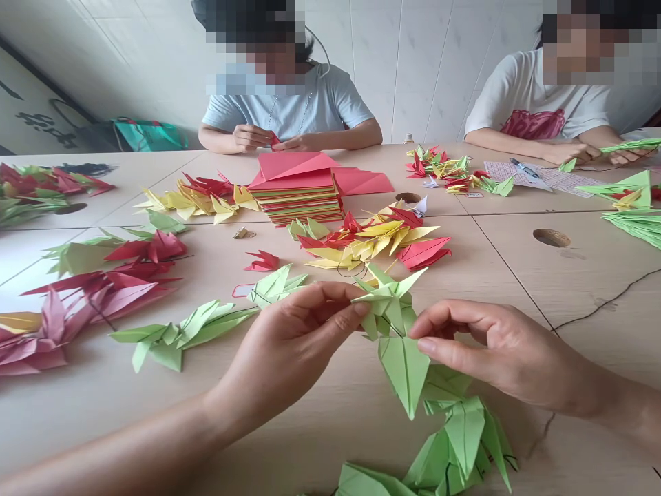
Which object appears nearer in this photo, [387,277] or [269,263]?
[387,277]

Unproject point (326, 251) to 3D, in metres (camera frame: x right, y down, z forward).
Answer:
(-0.004, 0.007, 0.315)

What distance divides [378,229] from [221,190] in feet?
1.304

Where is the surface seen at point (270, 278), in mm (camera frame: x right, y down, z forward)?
(-70, 50, 282)

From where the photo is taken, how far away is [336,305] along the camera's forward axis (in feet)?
0.605

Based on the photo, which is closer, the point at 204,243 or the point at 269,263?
the point at 269,263

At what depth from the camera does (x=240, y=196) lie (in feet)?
1.575

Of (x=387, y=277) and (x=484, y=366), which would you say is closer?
(x=484, y=366)

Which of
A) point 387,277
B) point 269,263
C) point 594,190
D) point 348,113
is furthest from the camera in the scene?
point 348,113

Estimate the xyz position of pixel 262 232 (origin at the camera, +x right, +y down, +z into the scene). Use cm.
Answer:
(-11.7, -3.7, 41.5)

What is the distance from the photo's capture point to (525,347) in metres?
0.111

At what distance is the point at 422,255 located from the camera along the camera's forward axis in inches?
11.21

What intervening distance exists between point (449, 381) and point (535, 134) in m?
1.099

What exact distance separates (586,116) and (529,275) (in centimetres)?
86.6

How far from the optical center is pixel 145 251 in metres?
0.384

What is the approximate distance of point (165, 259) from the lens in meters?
0.385

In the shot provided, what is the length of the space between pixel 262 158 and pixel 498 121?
0.840 metres

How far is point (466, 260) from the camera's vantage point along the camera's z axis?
0.288 metres

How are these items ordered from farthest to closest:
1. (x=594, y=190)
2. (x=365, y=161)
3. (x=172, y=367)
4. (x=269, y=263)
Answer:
(x=365, y=161) > (x=594, y=190) > (x=269, y=263) > (x=172, y=367)

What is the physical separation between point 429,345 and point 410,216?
27.4 cm

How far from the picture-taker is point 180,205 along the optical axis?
0.491 meters

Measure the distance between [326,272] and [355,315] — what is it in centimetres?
15.0

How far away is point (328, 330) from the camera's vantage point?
147 mm
